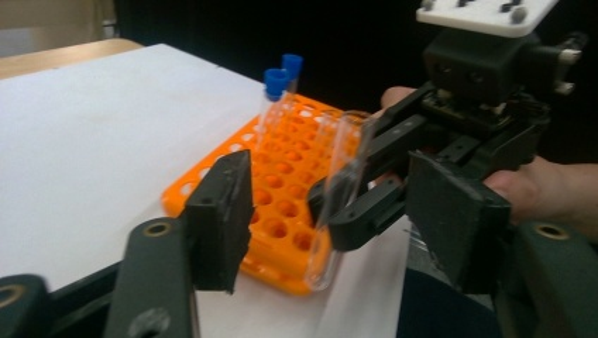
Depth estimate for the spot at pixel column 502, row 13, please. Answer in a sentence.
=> Seen from the camera, the spot at pixel column 502, row 13 lies at a depth of 14.2 centimetres.
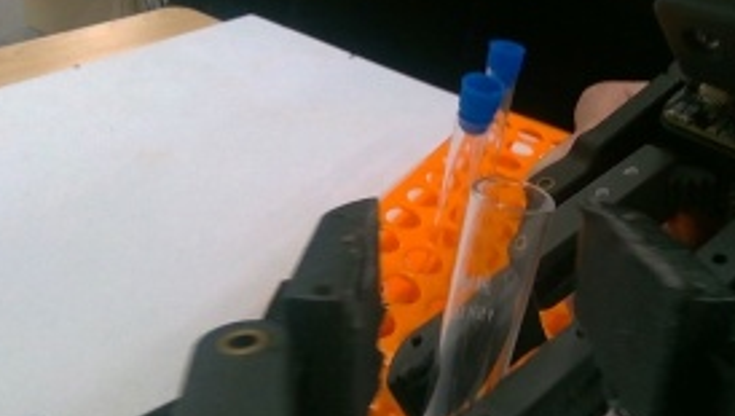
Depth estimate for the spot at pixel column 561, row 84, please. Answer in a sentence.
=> Seen from the camera, the spot at pixel column 561, row 84 lies at a depth of 105.3 centimetres.
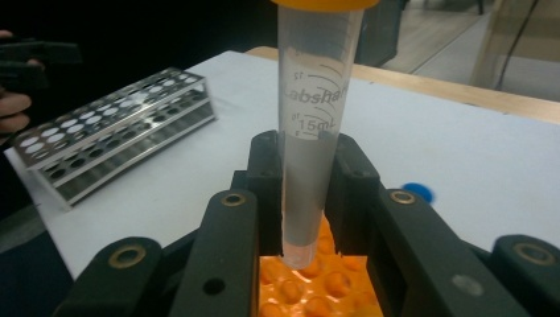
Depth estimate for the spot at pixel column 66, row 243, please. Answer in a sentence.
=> Seen from the camera, the spot at pixel column 66, row 243 lies at a depth of 31.3 centimetres.
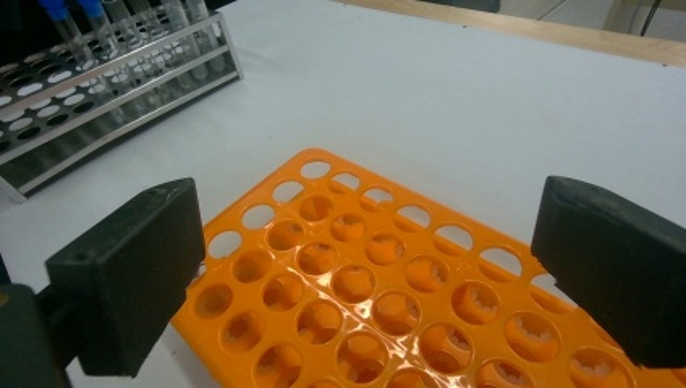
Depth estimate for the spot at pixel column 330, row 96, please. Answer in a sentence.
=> Seen from the camera, the spot at pixel column 330, row 96 lies at a depth of 35.7 centimetres.
